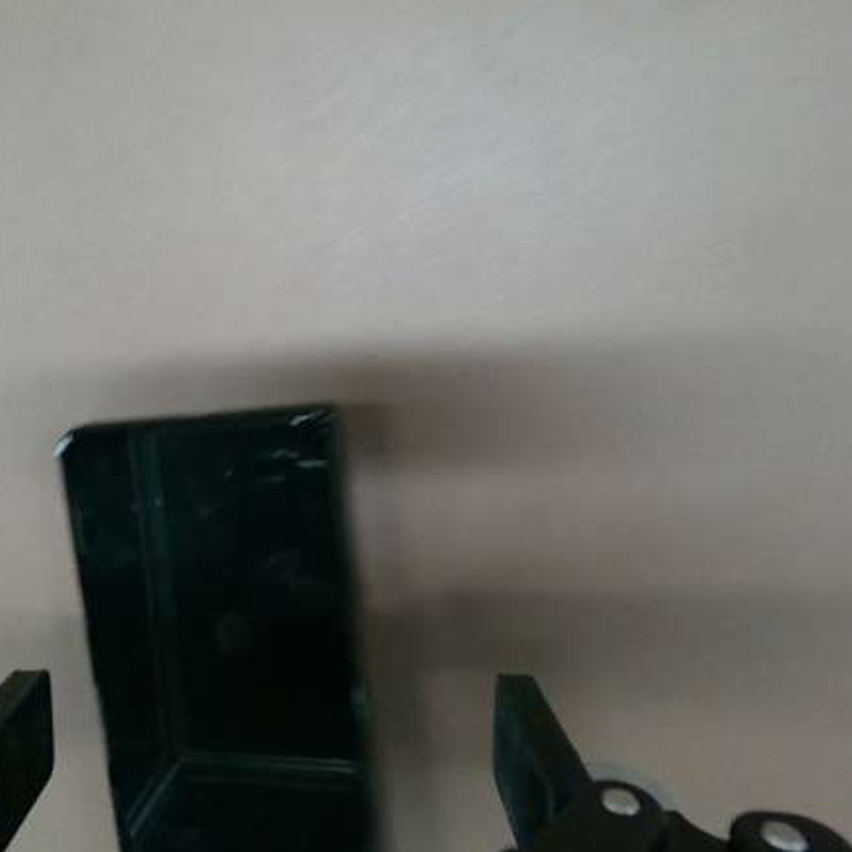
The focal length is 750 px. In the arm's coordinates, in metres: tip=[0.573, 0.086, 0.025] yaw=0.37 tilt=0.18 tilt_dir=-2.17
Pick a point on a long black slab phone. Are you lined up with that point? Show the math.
Long black slab phone: pixel (222, 622)
Spot straight below the gripper: (291, 648)
Error right in the picture ≈ -0.017 m
Error up in the picture ≈ 0.007 m
Picture right, in the arm's axes = (cos(yaw), sin(yaw)) = (cos(0.37), sin(0.37)) = (0.932, 0.362)
Picture up, in the arm's axes = (-sin(yaw), cos(yaw)) = (-0.362, 0.932)
Move = error right × picture right + error up × picture up = -0.017 × (0.932, 0.362) + 0.007 × (-0.362, 0.932) = (-0.018, 0.000) m
Target = tip + move = (0.573, 0.086) + (-0.018, 0.000) = (0.555, 0.086) m
Distance to move = √((-0.018)² + 0.000²) = 0.018 m
Lined up (within 0.02 m)? 0.018 < 0.02, so yes
